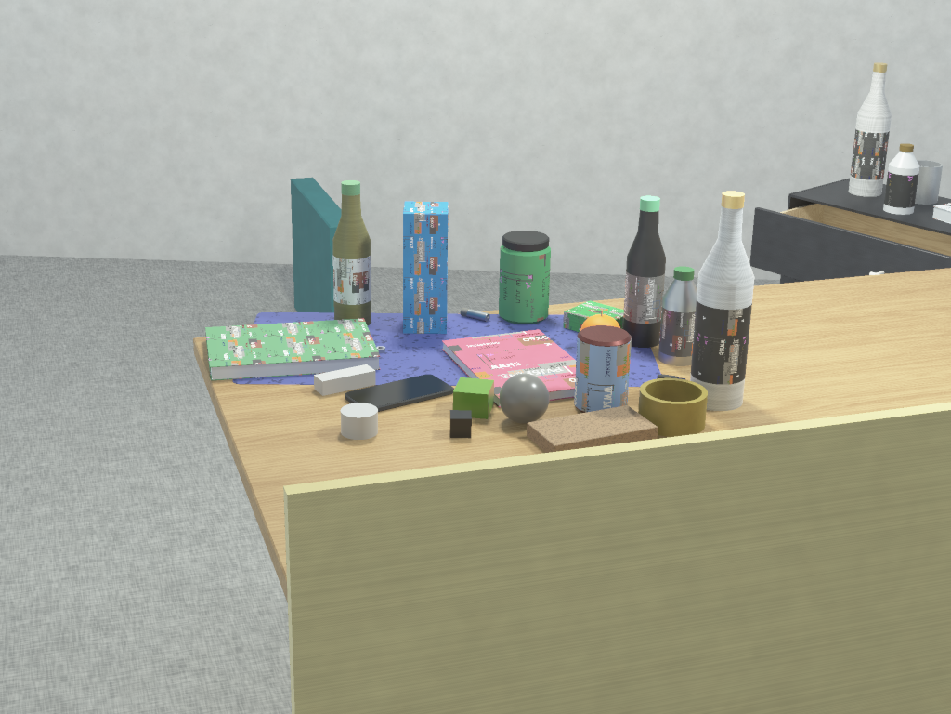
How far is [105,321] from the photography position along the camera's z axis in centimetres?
453.8

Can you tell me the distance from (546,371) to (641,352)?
194mm

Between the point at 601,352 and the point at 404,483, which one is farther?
the point at 601,352

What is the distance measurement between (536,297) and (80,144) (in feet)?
10.63

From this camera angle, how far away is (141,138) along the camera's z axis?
500.1cm

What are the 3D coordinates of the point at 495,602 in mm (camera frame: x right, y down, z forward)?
(21, 264, 1494)

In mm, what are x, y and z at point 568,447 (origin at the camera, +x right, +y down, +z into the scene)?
(120, 116, 1790)

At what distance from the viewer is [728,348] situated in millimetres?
1910

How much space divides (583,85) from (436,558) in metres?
3.61

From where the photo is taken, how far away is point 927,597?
5.542 feet

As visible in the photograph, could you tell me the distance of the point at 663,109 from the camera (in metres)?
4.86

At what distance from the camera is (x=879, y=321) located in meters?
2.31

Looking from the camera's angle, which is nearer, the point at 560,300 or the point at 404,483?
the point at 404,483

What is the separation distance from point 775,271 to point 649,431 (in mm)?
1434

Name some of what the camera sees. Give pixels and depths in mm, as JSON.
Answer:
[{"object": "block", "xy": [461, 424], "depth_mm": 1838}, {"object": "can", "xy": [602, 368], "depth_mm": 1888}]

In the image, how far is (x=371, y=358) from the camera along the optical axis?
2057 mm

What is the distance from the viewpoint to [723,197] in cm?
186.7

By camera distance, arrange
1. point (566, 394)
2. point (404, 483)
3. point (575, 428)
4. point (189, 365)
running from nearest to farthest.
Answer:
1. point (404, 483)
2. point (575, 428)
3. point (566, 394)
4. point (189, 365)
